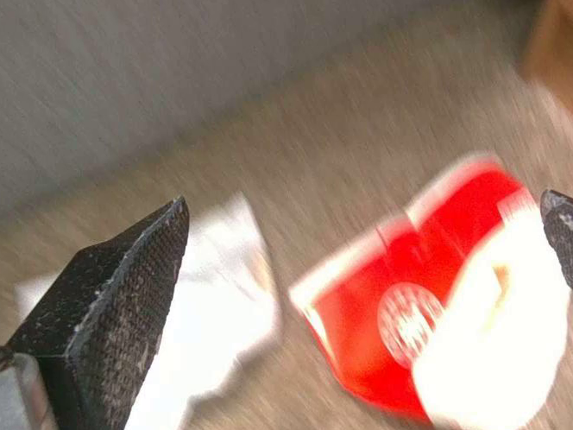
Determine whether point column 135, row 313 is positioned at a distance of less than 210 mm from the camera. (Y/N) Y
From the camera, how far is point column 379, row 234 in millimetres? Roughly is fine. ~269 mm
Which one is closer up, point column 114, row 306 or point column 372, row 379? Point column 114, row 306
